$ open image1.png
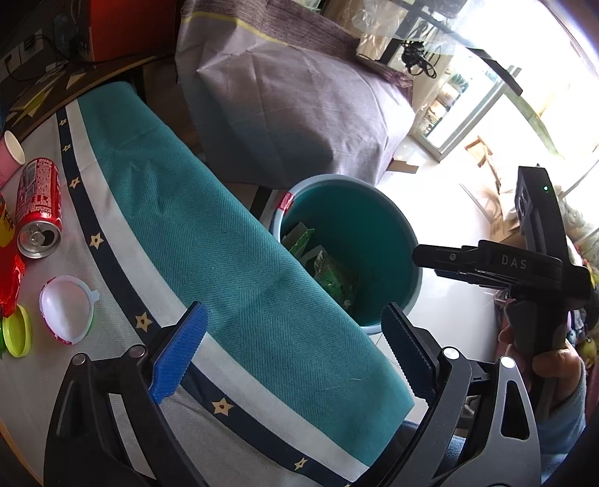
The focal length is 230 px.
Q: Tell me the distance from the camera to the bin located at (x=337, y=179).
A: ~0.334m
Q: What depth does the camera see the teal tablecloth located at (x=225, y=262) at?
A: ~0.183m
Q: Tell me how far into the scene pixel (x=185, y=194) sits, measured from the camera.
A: ~0.197m
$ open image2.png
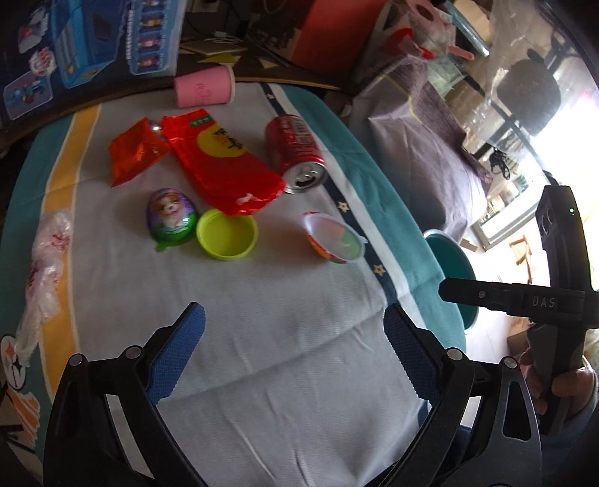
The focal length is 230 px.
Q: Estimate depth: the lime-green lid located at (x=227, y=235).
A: ~0.214m
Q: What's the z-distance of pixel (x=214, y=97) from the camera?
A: ~0.285m
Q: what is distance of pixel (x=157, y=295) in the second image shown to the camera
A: ~0.166m
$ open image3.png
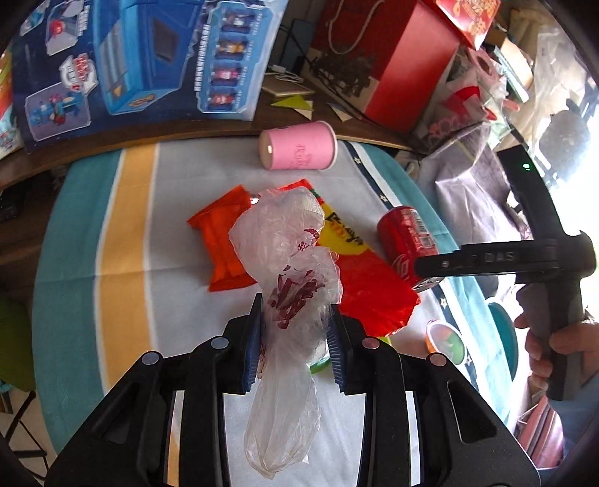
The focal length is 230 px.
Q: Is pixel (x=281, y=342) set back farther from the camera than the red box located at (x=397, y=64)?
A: no
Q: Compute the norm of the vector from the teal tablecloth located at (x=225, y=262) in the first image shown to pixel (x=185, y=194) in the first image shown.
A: ~0.078m
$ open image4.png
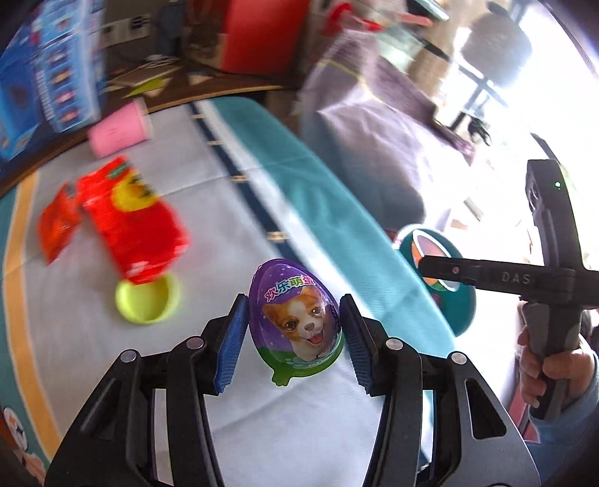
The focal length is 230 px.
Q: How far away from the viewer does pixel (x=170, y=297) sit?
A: ~0.176m
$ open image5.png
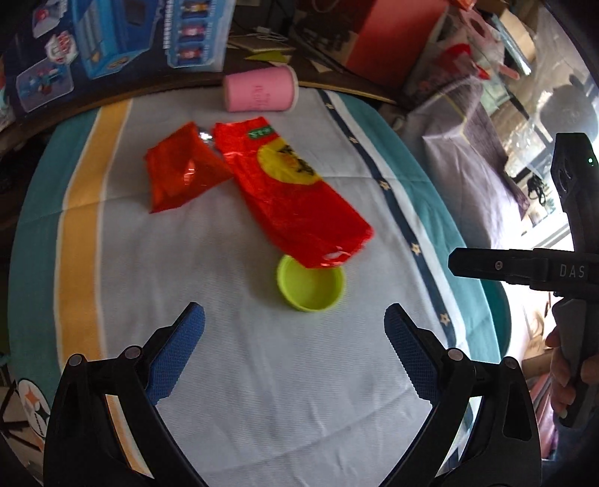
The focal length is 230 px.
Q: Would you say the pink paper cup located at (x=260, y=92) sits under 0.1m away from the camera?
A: no
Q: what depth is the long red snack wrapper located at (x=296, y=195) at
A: ~0.216m
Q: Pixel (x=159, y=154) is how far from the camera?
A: ~0.168m
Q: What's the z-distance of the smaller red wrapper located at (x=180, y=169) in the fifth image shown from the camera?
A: ~0.163m
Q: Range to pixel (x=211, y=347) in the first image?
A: ~0.153m
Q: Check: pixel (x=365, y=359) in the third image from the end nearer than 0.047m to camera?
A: no
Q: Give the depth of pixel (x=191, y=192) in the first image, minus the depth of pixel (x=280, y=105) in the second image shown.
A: -0.165m
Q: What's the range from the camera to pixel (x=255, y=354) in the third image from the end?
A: ~0.085m
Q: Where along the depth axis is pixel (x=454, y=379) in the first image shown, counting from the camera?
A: ~0.051m
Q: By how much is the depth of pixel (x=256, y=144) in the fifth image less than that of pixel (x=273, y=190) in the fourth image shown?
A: 0.038m
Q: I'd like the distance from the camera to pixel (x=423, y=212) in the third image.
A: ~0.349m
